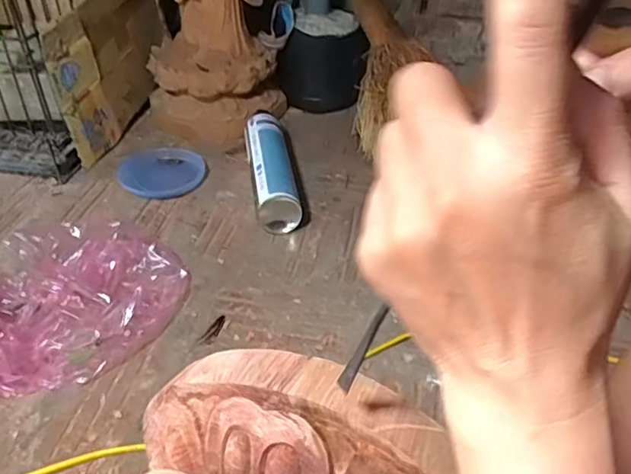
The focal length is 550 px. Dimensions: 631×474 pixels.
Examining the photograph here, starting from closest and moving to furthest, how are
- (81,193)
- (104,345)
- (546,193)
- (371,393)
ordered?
(546,193) → (371,393) → (104,345) → (81,193)

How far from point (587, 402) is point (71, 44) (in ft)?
2.88

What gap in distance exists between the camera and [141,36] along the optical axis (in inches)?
41.26

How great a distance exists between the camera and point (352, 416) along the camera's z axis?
26.7 centimetres

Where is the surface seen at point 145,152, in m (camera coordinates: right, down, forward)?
(-0.299, -0.148, 0.971)

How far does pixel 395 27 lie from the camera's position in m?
1.06

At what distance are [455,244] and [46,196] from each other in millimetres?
843

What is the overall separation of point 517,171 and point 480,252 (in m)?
0.03

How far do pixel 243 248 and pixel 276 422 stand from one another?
0.51 metres

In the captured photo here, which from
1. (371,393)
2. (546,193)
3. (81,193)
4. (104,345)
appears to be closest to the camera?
(546,193)

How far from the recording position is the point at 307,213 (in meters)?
0.82

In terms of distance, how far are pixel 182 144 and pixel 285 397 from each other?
2.540 feet

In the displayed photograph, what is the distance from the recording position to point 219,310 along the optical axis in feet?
2.24

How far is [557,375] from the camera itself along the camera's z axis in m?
0.17

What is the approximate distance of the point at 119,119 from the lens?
99.4 centimetres

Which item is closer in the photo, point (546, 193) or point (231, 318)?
point (546, 193)

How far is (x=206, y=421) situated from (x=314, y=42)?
83.0 centimetres

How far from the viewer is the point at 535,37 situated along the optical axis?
13.6 cm

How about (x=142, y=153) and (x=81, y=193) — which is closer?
(x=81, y=193)

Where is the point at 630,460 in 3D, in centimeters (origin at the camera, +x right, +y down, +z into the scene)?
(18.2, 12.9, 31.9)

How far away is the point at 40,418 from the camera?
56.4cm

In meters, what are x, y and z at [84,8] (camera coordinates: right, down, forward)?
(-0.361, -0.356, 0.862)

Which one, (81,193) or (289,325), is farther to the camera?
(81,193)
